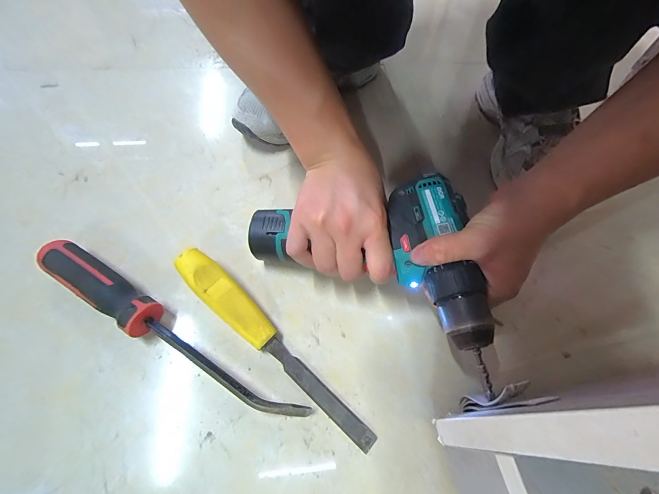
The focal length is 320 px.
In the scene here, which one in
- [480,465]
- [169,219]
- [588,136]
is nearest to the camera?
[480,465]

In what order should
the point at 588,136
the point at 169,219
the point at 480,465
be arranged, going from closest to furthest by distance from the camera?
the point at 480,465
the point at 588,136
the point at 169,219

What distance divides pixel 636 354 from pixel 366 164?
0.319 m

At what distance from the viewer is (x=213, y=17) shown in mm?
228

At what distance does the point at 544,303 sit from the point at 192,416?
0.353m

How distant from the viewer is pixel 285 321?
0.308 m

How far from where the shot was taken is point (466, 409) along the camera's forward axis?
26.2 cm

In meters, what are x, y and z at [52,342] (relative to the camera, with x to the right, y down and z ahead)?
(-0.247, 0.085, 0.284)

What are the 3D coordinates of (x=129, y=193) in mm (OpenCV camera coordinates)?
(-233, -62, 370)

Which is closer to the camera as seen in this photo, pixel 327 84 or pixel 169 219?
pixel 327 84

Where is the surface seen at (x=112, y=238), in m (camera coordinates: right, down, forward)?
(-0.234, -0.009, 0.343)

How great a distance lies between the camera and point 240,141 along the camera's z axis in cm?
42.4

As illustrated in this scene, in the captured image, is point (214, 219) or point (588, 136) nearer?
point (588, 136)

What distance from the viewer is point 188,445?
25.3 centimetres

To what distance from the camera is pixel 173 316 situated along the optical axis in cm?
30.4

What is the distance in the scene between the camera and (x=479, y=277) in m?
0.260

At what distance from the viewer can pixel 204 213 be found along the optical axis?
0.363 m

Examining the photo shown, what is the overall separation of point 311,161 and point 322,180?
0.087 ft

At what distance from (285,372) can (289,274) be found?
0.096 meters

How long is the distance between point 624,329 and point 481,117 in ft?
1.063

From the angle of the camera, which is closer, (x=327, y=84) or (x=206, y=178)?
(x=327, y=84)

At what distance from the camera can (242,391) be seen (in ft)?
0.843

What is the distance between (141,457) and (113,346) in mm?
96
